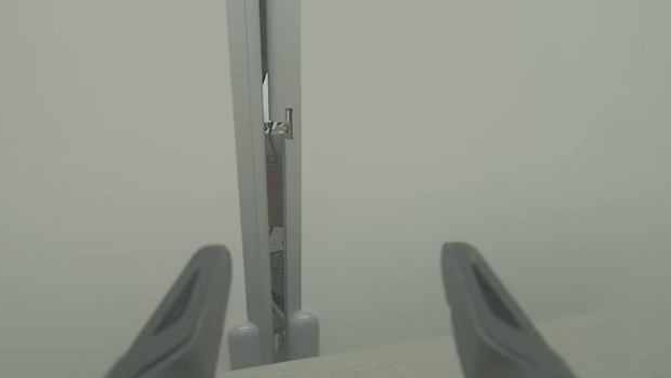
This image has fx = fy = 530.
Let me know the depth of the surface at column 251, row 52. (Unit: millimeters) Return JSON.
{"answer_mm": 567}

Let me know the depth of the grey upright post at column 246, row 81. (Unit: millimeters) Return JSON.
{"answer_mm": 575}

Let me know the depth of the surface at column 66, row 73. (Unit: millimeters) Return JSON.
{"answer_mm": 528}

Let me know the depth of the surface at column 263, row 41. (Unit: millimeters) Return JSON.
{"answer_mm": 583}

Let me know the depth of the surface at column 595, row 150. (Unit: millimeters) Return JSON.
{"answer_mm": 699}

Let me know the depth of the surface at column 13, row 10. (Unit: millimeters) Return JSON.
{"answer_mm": 501}

